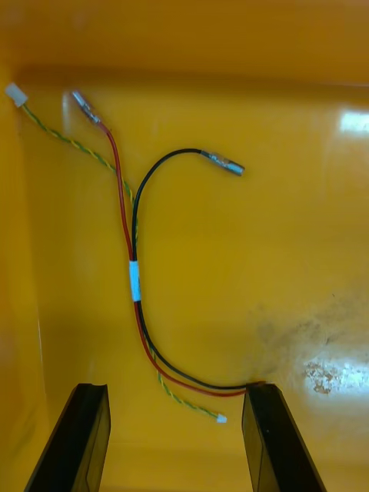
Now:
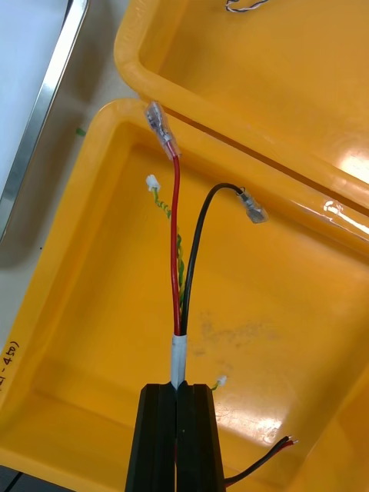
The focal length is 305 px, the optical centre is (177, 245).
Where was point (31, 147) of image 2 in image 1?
out of view
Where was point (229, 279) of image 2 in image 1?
[276, 240]
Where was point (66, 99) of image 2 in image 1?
out of view
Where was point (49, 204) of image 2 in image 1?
out of view
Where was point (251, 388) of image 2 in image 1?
out of view
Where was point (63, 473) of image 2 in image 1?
out of view
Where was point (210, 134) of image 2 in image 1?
out of view
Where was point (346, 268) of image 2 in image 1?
out of view
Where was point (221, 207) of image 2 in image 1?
[213, 120]
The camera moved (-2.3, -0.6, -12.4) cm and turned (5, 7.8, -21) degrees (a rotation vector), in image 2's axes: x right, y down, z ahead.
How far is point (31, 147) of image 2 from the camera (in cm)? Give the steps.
Same point in image 1: out of view, so can't triangulate
Depth by eye ≈ 23.3 cm
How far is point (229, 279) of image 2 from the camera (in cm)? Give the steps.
Same point in image 1: (276, 240)
Lens distortion: small
Without the rotation = (276, 240) rotated by (-5, -7.8, 21) degrees = (224, 293)
Disparity in y = 293 − 279 = 14 px
Pixels from centre = 293 − 245 = 48 px
Depth = (focal length × move down − pixels from centre × move ahead) / disparity = (305 × (-0.6) − 48 × (-12.4)) / 14 = (-183 − (-595.2)) / 14 = 412.2 / 14 = 29.4 cm
